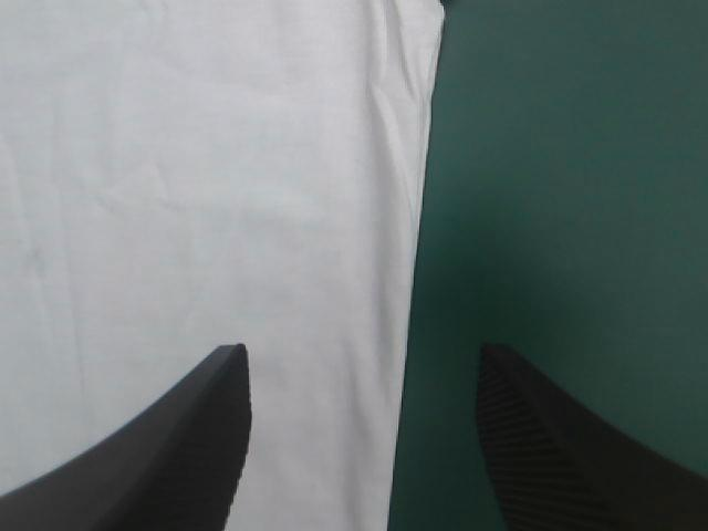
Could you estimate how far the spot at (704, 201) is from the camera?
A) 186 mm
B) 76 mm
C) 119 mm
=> A
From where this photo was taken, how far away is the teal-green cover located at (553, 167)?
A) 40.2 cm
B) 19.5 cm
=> B
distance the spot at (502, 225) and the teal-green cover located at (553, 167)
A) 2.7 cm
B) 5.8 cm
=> A
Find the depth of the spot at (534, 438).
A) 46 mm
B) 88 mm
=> B
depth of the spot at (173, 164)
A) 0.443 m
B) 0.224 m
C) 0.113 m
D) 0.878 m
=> B
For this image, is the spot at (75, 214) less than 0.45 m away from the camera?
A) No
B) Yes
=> B
